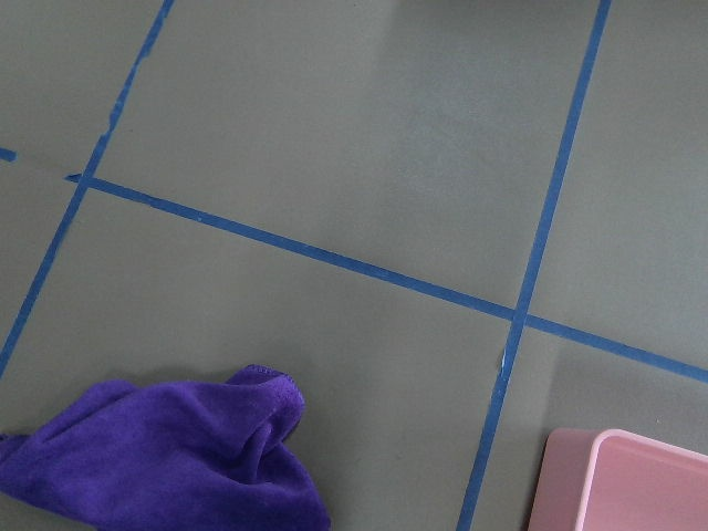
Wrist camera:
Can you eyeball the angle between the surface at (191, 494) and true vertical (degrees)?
~82 deg
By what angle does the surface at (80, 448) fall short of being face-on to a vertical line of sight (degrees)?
~36 deg
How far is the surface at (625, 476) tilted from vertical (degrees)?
~87 deg
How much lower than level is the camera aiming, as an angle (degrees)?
~79 deg
